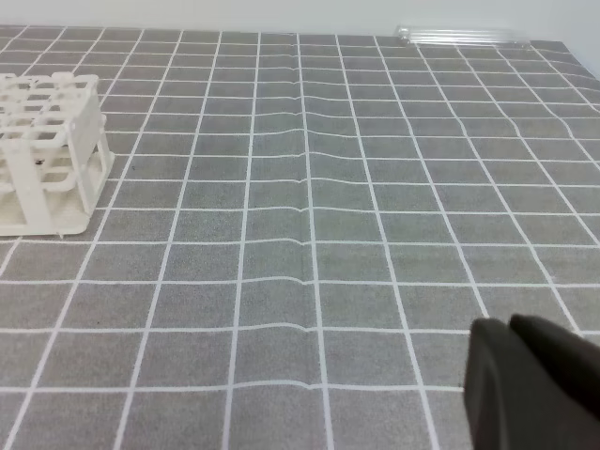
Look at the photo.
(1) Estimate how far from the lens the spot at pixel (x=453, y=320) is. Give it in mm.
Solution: 323mm
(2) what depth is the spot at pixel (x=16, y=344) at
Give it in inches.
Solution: 11.7in
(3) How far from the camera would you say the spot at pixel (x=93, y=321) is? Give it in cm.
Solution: 31.2cm
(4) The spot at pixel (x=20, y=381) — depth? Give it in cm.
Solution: 27.8cm
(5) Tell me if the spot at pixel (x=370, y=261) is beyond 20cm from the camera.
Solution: yes
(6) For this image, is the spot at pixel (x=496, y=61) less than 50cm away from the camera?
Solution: no
